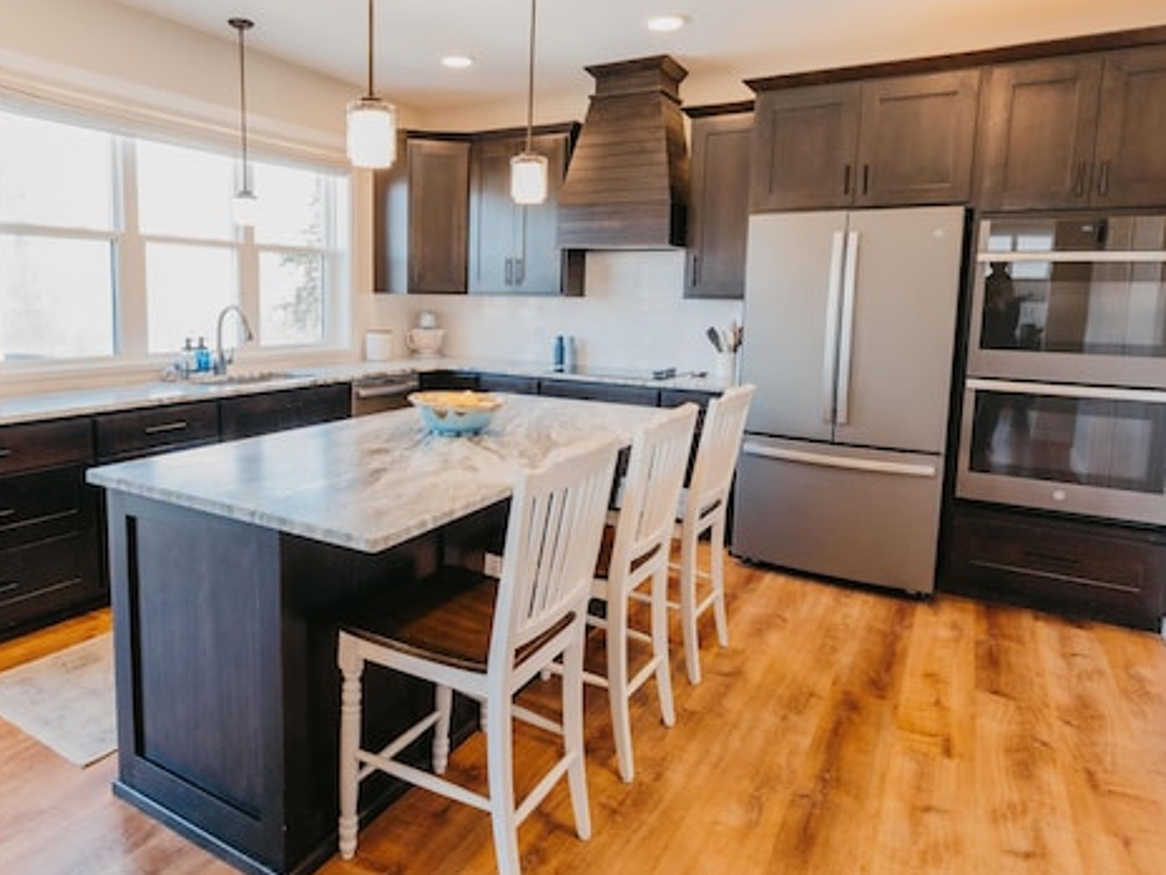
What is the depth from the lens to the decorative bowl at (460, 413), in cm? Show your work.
Edges: (408, 401), (502, 403)
Physical size across the view ≈ 30.6 cm
Apparent size = √((502 − 408)² + (403 − 401)²) = 94 px
Focal length ≈ 780 px
Depth = focal length × physical size / apparent size = 780 × 30.6 / 94 = 253.9 cm
